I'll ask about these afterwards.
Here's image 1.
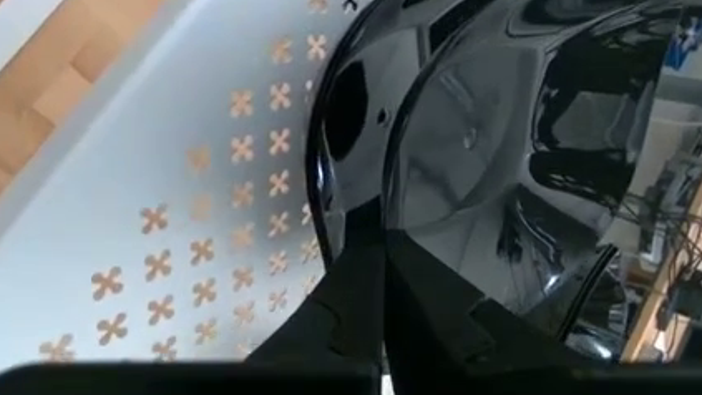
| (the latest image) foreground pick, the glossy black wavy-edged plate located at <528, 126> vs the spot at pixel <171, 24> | the spot at pixel <171, 24> |
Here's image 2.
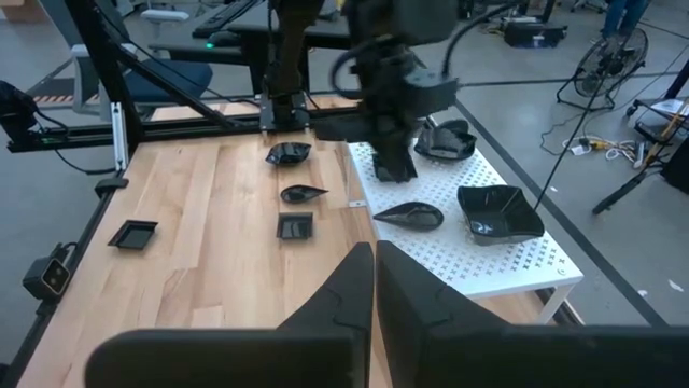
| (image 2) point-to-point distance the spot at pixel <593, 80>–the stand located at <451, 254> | 323.6 centimeters |
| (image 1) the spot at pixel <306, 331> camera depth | 6.6 centimeters |
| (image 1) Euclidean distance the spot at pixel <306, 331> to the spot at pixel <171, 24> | 6.8 centimeters |
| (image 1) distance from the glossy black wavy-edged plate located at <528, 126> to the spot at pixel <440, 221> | 3.2 centimeters |
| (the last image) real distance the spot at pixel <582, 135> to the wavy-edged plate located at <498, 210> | 282.2 centimeters |
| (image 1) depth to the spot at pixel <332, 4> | 12.9 centimeters |
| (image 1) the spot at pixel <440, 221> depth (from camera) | 12.1 centimeters |
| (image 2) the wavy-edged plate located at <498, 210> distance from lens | 44.2 centimeters |
